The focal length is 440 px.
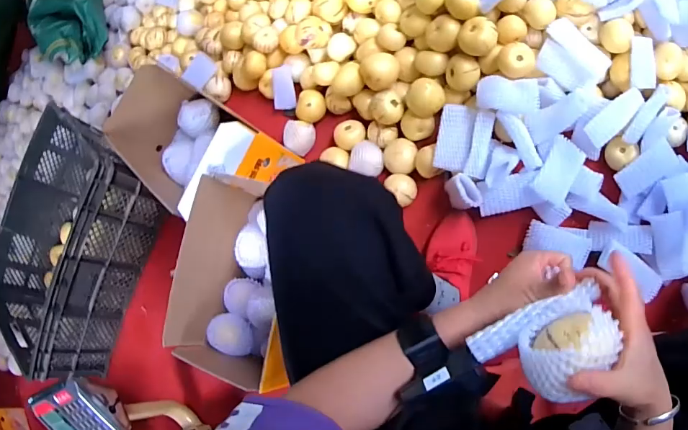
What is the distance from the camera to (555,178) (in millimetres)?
674

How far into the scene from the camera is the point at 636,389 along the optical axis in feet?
0.920

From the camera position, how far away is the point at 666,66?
590 millimetres

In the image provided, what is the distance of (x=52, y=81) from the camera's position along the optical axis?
129.9 cm

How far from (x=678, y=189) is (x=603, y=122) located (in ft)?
0.614

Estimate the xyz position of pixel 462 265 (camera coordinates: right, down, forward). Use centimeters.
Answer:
(19.7, 8.8, 73.2)

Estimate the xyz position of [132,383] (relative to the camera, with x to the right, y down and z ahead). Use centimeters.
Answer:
(-57.9, 46.2, 102.5)

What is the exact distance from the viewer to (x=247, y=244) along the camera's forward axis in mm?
737

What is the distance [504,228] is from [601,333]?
49.5cm

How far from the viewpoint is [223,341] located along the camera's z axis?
722mm

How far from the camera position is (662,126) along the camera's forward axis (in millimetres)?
614

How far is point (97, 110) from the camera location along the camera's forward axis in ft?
3.909

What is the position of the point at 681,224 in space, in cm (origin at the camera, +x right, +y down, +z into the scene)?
(55.9, 3.9, 58.9)

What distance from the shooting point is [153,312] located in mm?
1033
